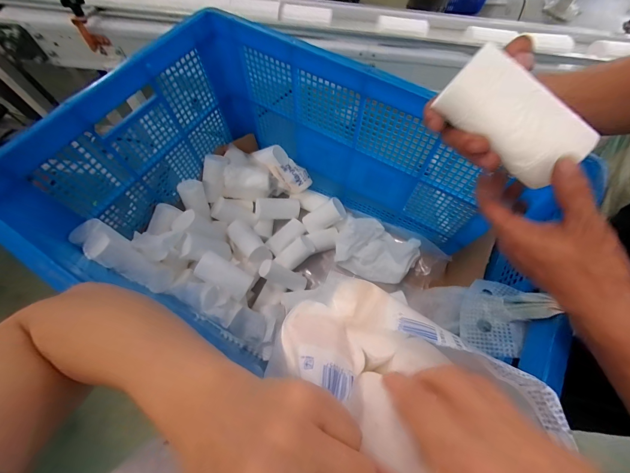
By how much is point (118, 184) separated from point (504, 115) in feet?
2.19

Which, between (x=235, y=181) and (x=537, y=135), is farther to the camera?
(x=235, y=181)

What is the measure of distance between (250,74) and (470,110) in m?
0.55

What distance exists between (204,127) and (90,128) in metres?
0.27

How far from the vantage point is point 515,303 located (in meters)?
0.37

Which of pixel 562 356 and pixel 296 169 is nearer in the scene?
pixel 562 356

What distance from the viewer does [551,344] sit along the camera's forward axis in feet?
1.00

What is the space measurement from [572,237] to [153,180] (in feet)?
2.44

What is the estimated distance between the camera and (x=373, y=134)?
58.9 centimetres

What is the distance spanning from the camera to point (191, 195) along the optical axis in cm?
71.9

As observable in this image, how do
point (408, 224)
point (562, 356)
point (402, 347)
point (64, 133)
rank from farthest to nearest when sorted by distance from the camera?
point (408, 224)
point (64, 133)
point (562, 356)
point (402, 347)

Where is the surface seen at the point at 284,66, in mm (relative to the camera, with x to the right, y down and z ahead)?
(-63, -351, 567)

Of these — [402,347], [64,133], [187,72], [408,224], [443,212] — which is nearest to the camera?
[402,347]

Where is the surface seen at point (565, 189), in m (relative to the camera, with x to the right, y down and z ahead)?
(0.199, -0.037, 0.219)

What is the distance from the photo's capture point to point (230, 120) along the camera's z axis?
771mm

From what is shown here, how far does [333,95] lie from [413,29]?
0.39m

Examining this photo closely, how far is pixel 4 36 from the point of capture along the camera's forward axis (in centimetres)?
62.8

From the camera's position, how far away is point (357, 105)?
0.55 meters

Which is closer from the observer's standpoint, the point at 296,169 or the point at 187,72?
the point at 187,72

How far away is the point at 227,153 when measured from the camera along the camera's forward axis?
79.2 cm

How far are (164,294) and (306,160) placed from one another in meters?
0.51

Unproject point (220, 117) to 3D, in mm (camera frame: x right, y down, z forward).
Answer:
(-253, -320, 740)

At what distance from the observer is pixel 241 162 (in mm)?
811
